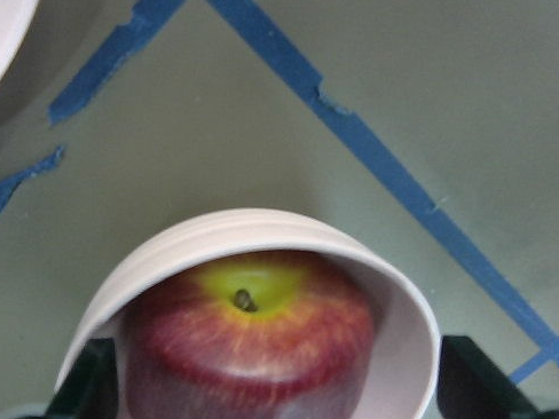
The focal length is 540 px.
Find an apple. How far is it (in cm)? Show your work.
Position in the image: (247, 347)
Opposite edges: (125, 381), (367, 369)
Span in the image = √((367 − 125)² + (381 − 369)²) = 242 px
True span ≈ 7.1 cm
Distance = focal length × true span ÷ span in the image = 540 × 7.1 ÷ 242 = 15.8 cm
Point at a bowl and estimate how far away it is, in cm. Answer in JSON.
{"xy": [403, 364], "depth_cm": 17.9}
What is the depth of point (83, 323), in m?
0.15
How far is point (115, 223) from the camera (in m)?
0.19
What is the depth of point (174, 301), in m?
0.15
